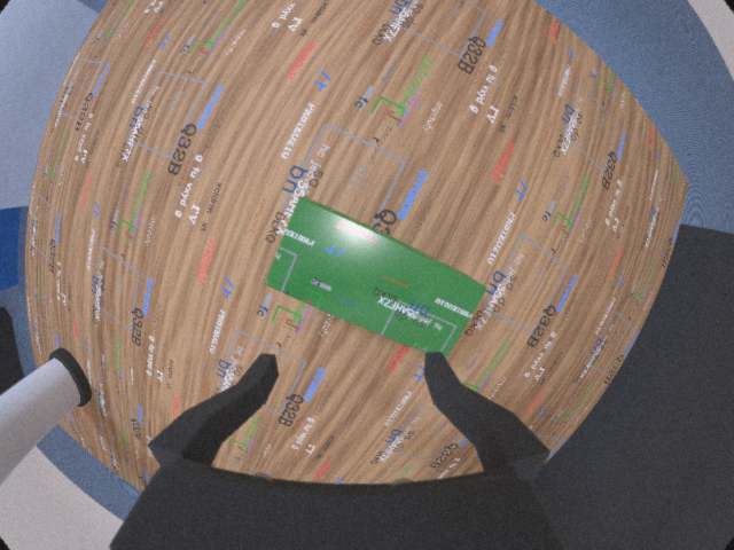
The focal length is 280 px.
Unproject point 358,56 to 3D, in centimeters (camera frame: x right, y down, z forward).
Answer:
(-0.7, -16.7, 16.9)

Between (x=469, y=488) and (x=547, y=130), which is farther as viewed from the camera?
(x=547, y=130)

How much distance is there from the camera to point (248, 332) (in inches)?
8.52

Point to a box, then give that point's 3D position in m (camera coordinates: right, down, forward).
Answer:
(372, 280), at (0.003, 0.003, 0.164)

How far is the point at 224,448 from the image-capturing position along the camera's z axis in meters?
0.250

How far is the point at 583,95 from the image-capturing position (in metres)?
0.176

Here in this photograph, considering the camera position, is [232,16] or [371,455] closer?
[232,16]

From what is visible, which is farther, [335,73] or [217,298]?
[217,298]

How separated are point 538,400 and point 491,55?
13.66 inches

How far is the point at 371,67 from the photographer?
0.563 feet

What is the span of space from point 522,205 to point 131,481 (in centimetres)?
72.0

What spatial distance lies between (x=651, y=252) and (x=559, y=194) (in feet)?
0.623

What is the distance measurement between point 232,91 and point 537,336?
343mm

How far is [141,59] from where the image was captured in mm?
149

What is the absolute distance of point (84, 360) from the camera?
8.66 inches

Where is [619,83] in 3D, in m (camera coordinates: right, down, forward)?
(0.287, -0.218, 0.169)

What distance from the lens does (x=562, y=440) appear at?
0.276 m

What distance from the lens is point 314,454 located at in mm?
252
